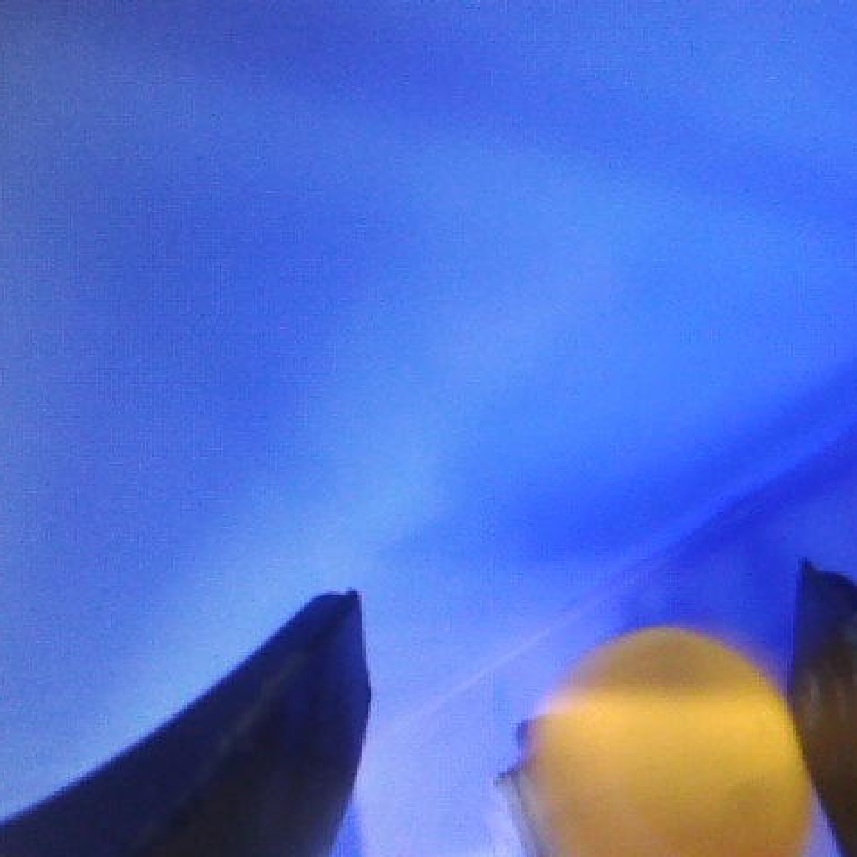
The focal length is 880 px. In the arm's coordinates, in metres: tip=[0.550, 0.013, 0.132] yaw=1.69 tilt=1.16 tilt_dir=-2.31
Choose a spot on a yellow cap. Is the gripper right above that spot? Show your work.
Yellow cap: pixel (672, 736)
Spot straight below the gripper: (739, 662)
Error right in the image ~ -0.005 m
Error up in the image ~ -0.010 m
Image right, in the arm's axes = (cos(yaw), sin(yaw)) = (cos(1.69), sin(1.69)) = (-0.119, 0.993)
Image up, in the arm's axes = (-sin(yaw), cos(yaw)) = (-0.993, -0.119)
Move = error right * image right + error up * image up = -0.005 * (-0.119, 0.993) + (-0.010) * (-0.993, -0.119) = (0.011, -0.004) m
Target = tip + move = (0.550, 0.013) + (0.011, -0.004) = (0.561, 0.009) m
Length of the move = sqrt(0.011**2 + (-0.004)**2) = 0.012 m
Lined up (within 0.02 m)? 0.012 < 0.02, so yes
